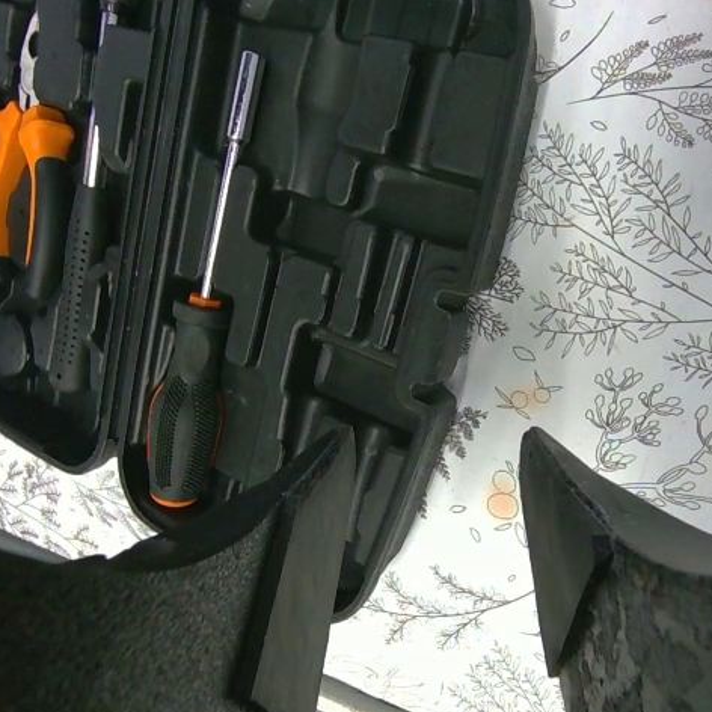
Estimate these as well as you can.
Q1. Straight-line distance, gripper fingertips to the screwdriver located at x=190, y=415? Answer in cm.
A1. 14.8

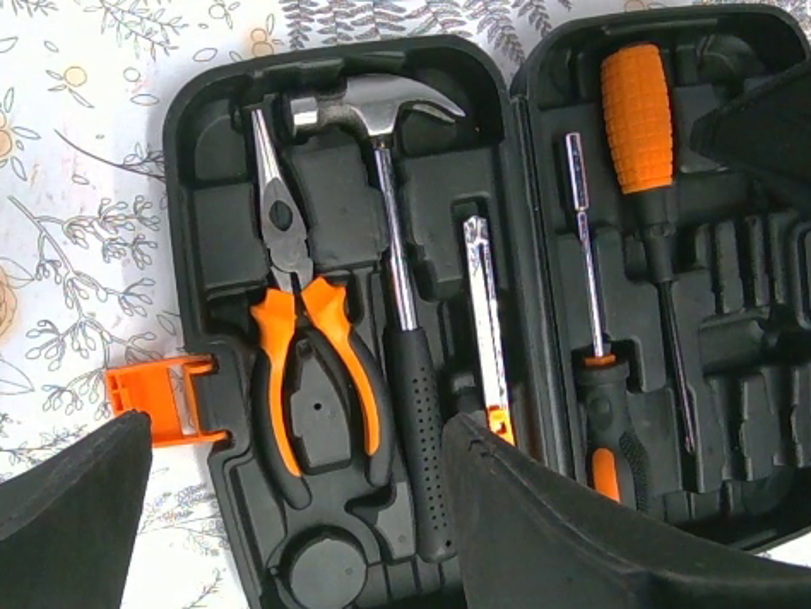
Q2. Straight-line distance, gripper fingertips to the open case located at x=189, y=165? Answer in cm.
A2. 15.2

